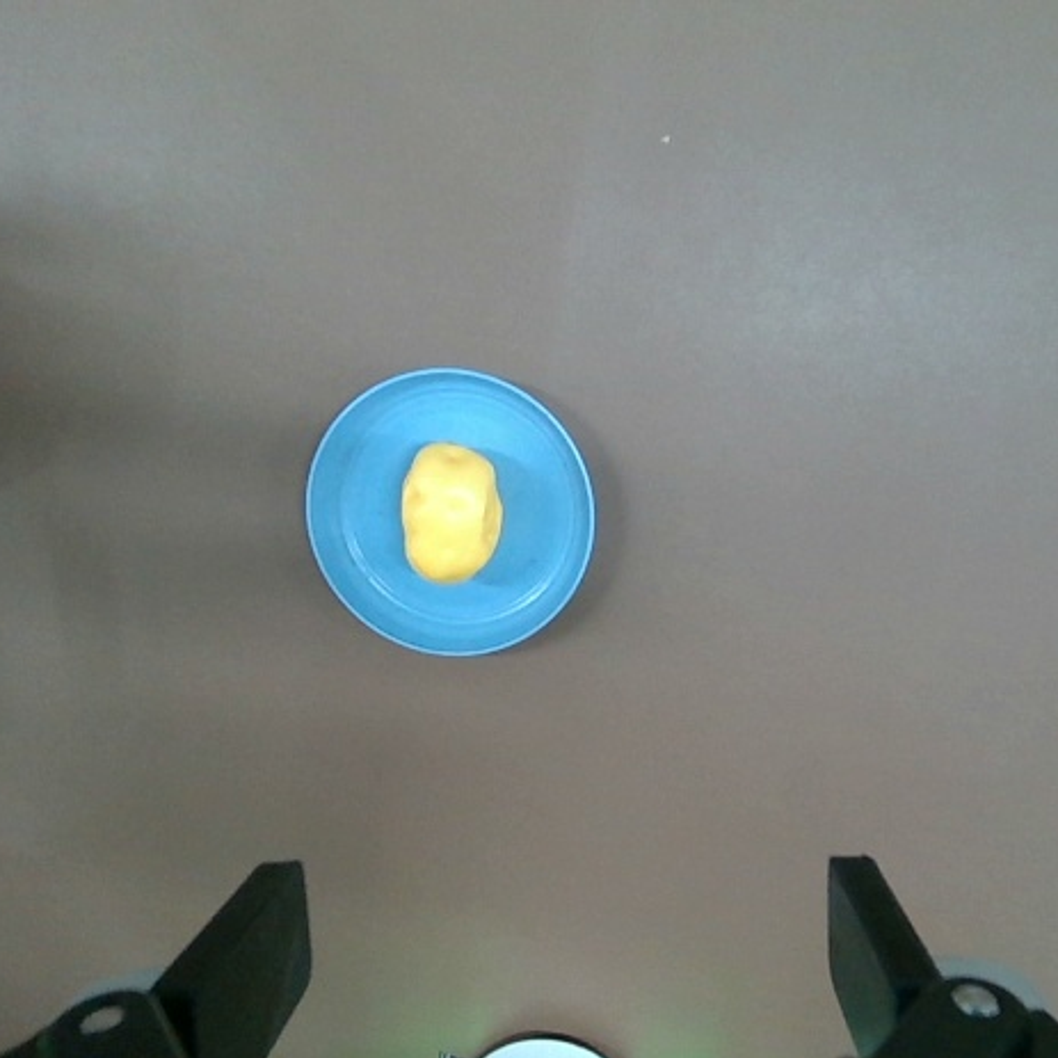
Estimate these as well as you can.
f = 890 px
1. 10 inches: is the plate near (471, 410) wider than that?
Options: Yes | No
No
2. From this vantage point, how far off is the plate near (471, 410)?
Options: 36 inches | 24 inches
24 inches
